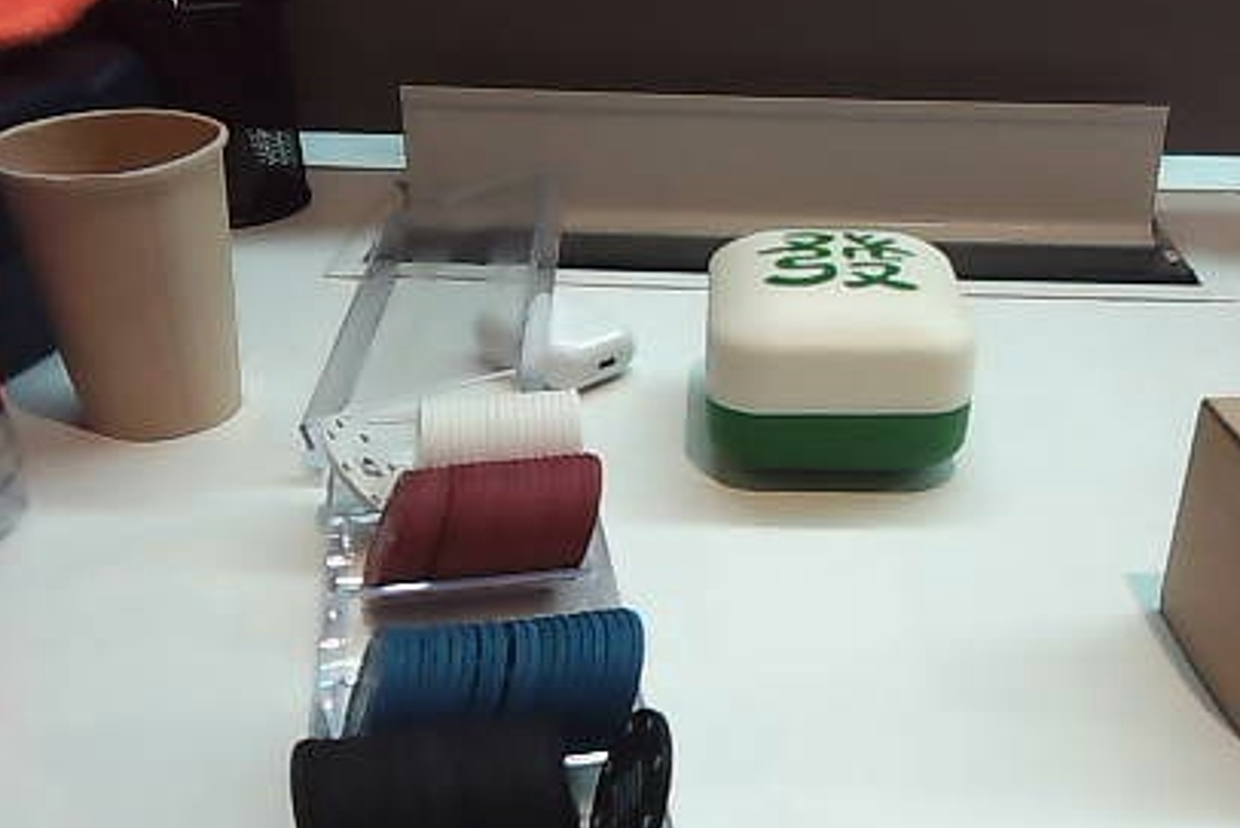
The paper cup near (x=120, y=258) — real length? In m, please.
0.108
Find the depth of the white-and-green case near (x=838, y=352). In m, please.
0.424
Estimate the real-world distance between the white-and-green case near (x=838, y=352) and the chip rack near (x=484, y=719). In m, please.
0.182
